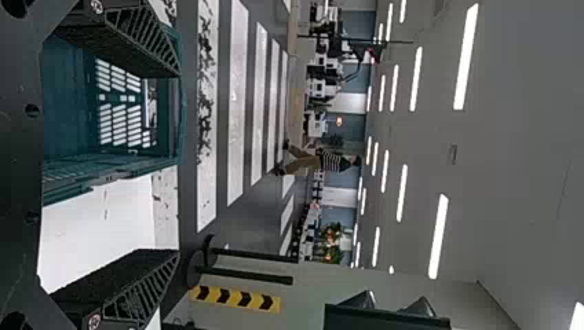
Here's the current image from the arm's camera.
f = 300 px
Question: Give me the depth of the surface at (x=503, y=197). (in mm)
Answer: 2687 millimeters

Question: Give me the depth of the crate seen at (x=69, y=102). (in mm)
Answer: 448 millimeters

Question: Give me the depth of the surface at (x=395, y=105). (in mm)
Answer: 7837 millimeters

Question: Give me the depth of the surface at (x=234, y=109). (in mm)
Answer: 3341 millimeters

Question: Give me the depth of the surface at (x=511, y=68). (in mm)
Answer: 2742 millimeters

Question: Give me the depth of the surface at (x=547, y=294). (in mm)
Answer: 2065 millimeters

